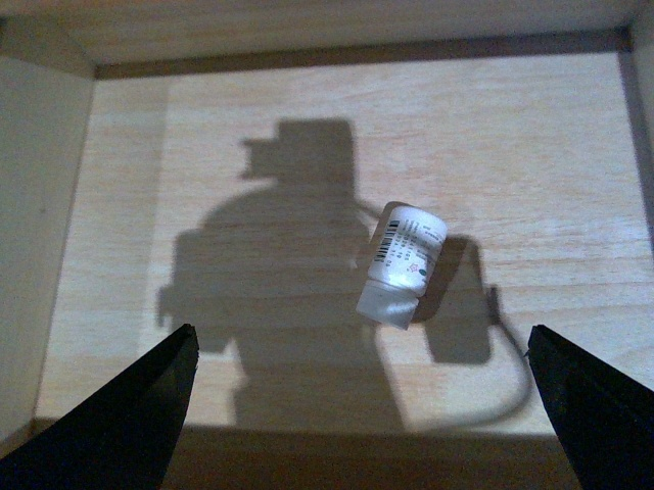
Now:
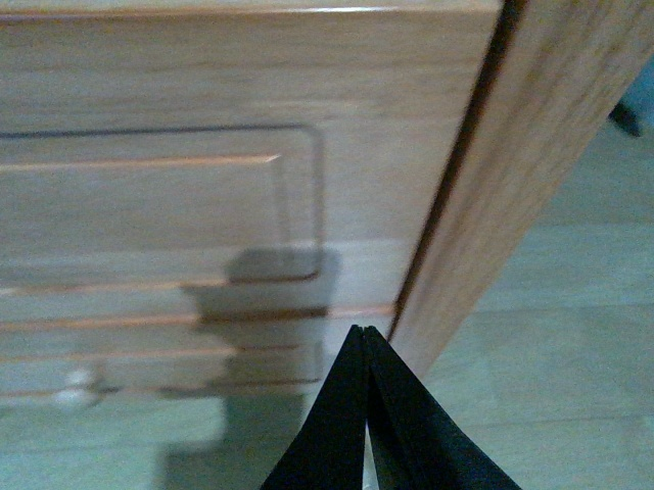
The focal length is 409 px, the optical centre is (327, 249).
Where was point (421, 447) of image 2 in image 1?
on the gripper
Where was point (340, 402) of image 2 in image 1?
on the gripper
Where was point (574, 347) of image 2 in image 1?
out of view
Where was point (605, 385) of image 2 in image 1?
out of view
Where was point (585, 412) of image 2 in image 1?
out of view
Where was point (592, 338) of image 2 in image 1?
out of view
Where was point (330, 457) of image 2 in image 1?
on the gripper
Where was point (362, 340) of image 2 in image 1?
on the gripper
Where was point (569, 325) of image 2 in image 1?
out of view
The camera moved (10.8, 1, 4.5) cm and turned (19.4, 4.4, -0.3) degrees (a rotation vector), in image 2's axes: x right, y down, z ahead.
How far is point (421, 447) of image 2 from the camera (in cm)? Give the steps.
Match in image 1: it moves with the camera, so can't triangulate
Depth ≈ 6.3 cm
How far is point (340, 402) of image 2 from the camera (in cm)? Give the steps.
Match in image 1: it moves with the camera, so can't triangulate
Depth ≈ 7.2 cm
